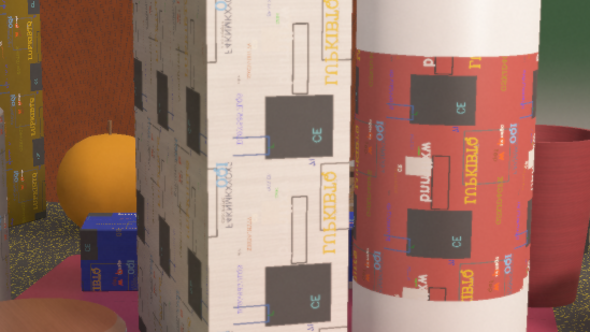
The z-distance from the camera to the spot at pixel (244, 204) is 50.4cm.
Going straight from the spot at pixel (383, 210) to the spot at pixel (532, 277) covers 16.0cm.
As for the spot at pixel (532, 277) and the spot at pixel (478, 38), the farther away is the spot at pixel (532, 277).
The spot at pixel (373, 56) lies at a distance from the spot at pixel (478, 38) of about 5.1cm.
